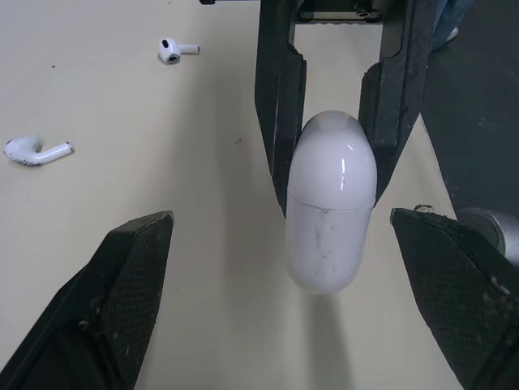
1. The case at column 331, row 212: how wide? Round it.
Approximately 2 cm.
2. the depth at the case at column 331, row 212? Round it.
The depth is 8 cm.
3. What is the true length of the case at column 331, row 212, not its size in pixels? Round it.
My estimate is 5 cm.
